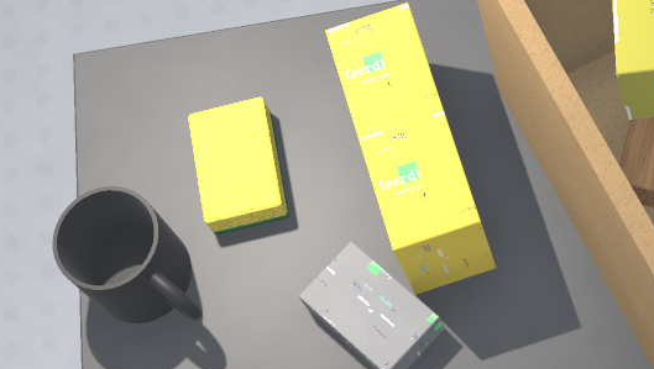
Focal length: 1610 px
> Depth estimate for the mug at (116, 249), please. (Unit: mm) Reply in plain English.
1164 millimetres or so.
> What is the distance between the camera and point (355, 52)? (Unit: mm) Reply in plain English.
It's 1080 millimetres away.
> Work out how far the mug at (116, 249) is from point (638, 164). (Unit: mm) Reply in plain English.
About 388 millimetres.
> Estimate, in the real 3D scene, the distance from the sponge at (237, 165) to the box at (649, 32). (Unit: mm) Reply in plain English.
Best guess: 329 millimetres.
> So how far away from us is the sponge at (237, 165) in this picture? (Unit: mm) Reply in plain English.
It's about 1141 millimetres away.
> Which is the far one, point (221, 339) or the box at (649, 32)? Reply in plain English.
Point (221, 339) sits farther back.
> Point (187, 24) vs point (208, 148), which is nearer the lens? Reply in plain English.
point (208, 148)
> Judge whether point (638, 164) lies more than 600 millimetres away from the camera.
yes
